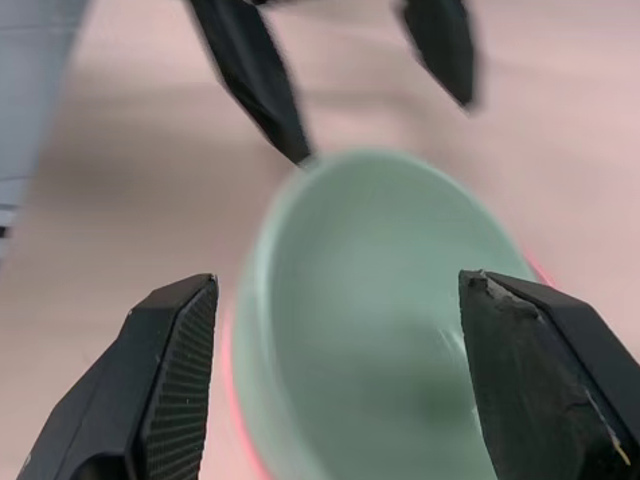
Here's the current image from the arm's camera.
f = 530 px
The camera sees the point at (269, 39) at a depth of 0.175 meters.
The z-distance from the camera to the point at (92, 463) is 0.057 meters.
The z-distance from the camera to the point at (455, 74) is 0.193 meters.
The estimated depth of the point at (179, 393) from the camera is 0.071 meters.
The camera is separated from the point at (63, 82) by 0.251 meters.
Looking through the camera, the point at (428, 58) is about 0.197 meters away.
